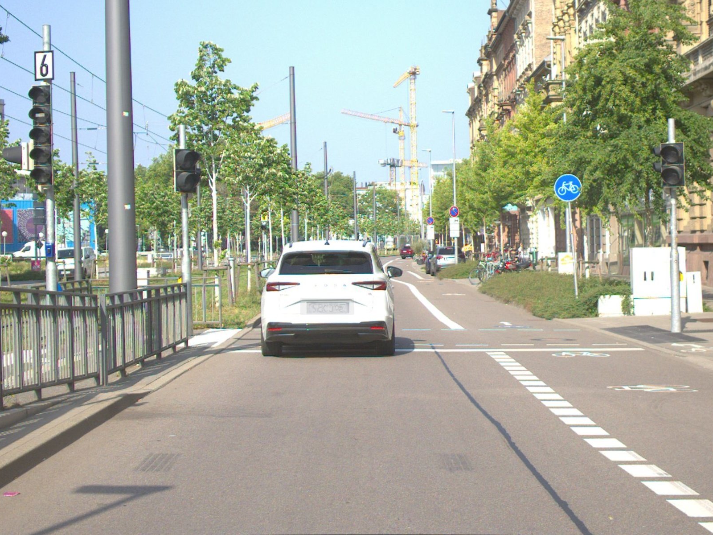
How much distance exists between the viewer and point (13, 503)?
347 inches

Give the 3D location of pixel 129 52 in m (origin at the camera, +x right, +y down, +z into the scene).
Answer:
(-2.77, -2.60, 18.62)

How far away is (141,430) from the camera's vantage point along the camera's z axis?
12.2 metres

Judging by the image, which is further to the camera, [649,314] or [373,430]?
[649,314]

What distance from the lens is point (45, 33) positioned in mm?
20624

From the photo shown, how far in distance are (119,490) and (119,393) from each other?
5.02 metres

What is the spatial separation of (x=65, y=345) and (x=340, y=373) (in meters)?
4.39

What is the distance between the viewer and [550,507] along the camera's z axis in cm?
874

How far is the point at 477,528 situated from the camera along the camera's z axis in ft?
26.5

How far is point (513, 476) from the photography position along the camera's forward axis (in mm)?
9872

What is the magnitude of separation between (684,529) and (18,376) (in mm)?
6107

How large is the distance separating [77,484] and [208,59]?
85.4 feet

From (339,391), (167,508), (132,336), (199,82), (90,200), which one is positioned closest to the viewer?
(167,508)

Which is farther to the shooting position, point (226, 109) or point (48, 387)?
point (226, 109)

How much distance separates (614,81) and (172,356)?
18.2m

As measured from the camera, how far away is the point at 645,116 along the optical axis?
112 ft

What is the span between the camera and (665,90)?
3475 centimetres

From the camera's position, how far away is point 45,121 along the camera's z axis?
2057 centimetres

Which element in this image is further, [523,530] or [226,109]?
[226,109]

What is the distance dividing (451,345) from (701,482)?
1343 cm

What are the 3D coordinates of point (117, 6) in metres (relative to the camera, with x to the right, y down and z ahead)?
(-2.92, -3.18, 18.69)

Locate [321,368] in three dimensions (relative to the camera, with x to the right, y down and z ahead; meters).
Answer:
(-0.42, 1.21, 18.41)

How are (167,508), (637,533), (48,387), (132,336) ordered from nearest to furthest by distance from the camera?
(637,533)
(167,508)
(48,387)
(132,336)
